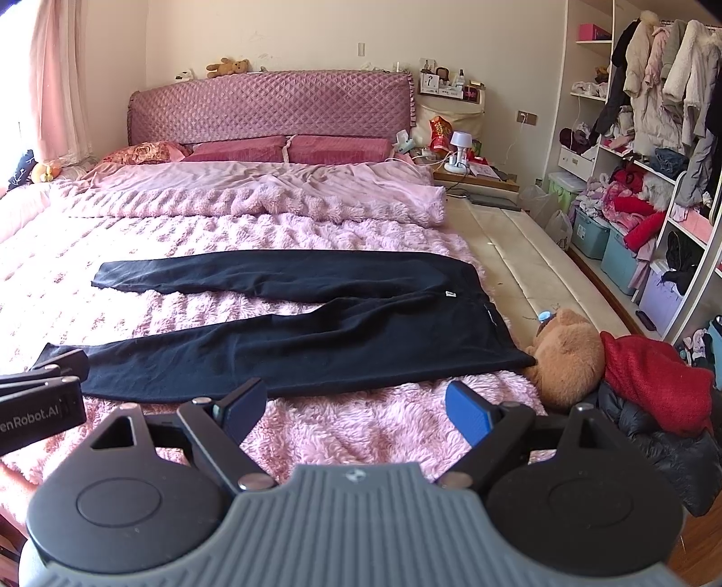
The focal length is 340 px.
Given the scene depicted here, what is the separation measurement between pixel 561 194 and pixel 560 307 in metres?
1.751

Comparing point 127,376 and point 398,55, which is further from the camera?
point 398,55

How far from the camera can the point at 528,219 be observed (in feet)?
4.328

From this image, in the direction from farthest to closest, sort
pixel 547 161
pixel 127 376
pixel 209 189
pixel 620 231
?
1. pixel 547 161
2. pixel 620 231
3. pixel 209 189
4. pixel 127 376

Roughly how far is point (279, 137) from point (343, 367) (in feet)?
5.850

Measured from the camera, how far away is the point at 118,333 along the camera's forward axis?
562mm

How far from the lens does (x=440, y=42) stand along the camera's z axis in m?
1.764

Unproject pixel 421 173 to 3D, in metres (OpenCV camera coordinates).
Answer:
(0.280, -0.550, 1.348)

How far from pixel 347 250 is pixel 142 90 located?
2.438m

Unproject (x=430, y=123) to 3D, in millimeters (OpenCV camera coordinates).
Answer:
(456, -1088, 1826)

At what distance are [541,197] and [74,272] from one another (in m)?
2.542

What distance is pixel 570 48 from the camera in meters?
1.632

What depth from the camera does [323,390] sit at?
0.476m

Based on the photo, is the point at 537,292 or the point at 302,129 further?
the point at 302,129

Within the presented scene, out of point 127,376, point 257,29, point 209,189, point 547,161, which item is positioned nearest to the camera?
point 127,376

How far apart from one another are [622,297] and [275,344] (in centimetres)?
210.2

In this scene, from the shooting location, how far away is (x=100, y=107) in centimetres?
140.5

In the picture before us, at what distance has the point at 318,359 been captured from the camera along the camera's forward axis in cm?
54.0

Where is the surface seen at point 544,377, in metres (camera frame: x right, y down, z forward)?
(0.323, 0.127, 0.505)

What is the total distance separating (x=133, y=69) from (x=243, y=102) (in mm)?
999

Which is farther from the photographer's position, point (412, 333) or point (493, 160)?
point (493, 160)

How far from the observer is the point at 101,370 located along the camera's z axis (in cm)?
46.9

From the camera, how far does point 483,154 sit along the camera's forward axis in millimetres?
2214
